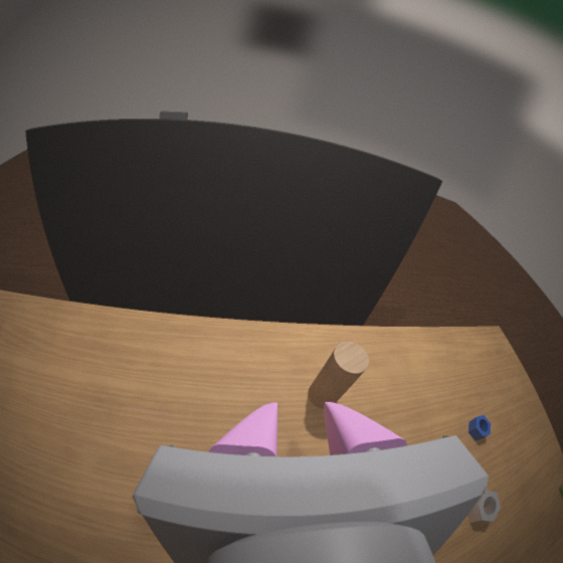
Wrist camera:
which one closer to camera, pixel (57,202) or the nut near (479,509)?
(A) pixel (57,202)
(B) the nut near (479,509)
(B) the nut near (479,509)
The cylinder near (338,373): less than 3.5 inches from camera?
(A) No
(B) Yes
(A) No
Say the depth of pixel (278,331).
(A) 17 inches
(B) 11 inches
(C) 25 inches
(D) 38 inches
(B) 11 inches
Let me know the depth of pixel (275,266).
(A) 18 inches
(B) 27 inches
(B) 27 inches
What is the distance between the cylinder near (338,373) and pixel (57,202), measured point to point?
(A) 11 inches
(B) 28 inches
(C) 7 inches
(D) 18 inches
(B) 28 inches
